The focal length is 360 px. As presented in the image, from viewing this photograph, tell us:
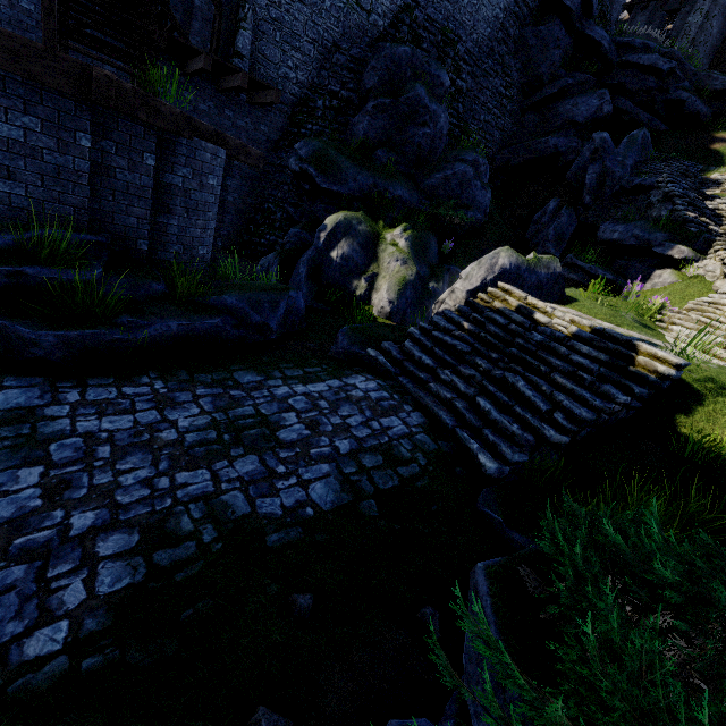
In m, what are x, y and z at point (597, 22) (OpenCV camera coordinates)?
(14.47, -21.06, 22.42)

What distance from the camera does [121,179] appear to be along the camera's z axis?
20.7ft

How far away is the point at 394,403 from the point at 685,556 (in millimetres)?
3846

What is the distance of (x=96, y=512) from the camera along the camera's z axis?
11.1 feet

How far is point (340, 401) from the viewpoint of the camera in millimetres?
5789

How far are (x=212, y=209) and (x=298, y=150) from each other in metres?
7.69

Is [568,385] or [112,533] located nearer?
[112,533]

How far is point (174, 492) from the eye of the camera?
3.71 metres

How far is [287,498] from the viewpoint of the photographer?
396cm

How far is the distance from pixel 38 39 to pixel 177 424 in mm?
14743

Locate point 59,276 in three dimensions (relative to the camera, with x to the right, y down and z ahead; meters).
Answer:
(-4.12, -1.18, 4.93)

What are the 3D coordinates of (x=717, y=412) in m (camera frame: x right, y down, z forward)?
(5.81, 0.81, 5.95)

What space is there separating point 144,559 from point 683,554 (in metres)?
4.38

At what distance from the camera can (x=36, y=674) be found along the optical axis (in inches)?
92.2

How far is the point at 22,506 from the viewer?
3352 millimetres

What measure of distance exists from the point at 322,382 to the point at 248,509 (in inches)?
111

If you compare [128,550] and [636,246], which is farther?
[636,246]

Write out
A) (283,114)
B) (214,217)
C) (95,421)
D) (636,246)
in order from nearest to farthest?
(95,421) → (214,217) → (636,246) → (283,114)

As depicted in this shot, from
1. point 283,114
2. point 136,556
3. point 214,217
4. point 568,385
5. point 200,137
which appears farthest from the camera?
point 283,114

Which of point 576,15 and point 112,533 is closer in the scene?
point 112,533

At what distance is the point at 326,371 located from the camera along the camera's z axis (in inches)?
264

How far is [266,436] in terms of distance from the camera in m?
4.77

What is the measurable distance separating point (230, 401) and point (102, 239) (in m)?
3.65
